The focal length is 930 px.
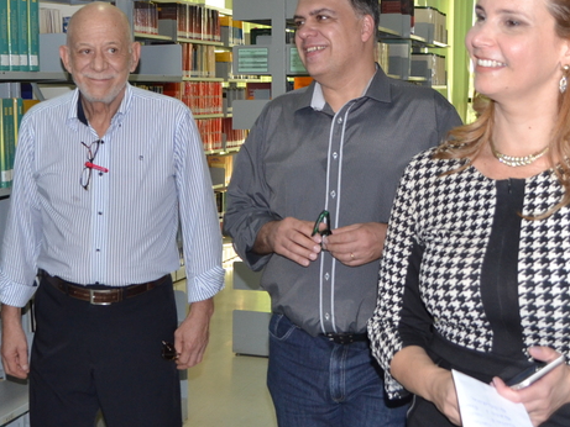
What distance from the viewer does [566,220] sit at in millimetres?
1398

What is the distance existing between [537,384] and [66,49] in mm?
1610

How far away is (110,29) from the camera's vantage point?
2.37m

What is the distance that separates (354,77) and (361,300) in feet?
1.77

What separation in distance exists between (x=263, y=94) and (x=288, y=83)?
0.60m

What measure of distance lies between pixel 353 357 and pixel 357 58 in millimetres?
712

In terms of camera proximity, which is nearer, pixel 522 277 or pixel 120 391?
pixel 522 277

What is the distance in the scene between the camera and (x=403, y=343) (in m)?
1.56

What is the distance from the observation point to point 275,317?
229 cm

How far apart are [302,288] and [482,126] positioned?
756mm

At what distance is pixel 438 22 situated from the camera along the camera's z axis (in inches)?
387

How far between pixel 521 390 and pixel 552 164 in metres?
0.35

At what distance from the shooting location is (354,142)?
7.29 ft

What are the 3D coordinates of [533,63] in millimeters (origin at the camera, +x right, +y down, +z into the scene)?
(370, -225, 1439)

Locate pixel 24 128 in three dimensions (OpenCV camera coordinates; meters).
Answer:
(-0.71, -0.23, 2.49)

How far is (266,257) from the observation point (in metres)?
2.33

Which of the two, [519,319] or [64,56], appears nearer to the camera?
[519,319]

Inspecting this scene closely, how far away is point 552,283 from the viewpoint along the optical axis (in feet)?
4.56

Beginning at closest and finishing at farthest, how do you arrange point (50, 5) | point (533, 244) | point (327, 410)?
1. point (533, 244)
2. point (327, 410)
3. point (50, 5)

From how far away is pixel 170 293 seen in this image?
8.31ft

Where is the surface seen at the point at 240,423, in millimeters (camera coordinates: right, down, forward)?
(-210, 986, 4373)

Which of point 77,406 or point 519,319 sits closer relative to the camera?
point 519,319

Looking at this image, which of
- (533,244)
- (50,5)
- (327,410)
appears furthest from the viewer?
(50,5)
